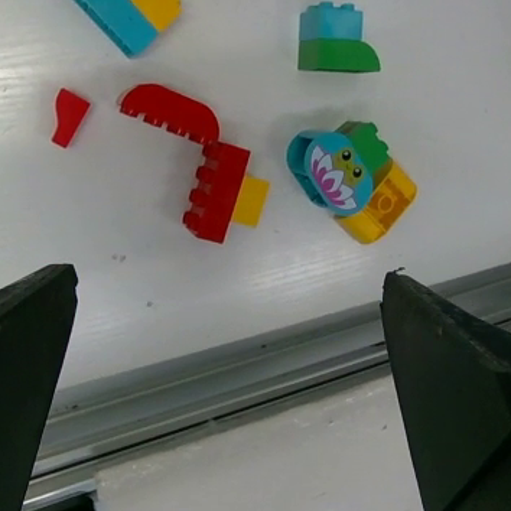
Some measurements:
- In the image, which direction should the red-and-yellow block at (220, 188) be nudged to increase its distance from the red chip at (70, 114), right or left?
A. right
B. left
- A
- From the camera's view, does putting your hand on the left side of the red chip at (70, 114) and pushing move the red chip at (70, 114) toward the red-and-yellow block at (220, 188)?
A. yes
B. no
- A
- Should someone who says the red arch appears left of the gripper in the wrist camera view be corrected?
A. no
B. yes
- A
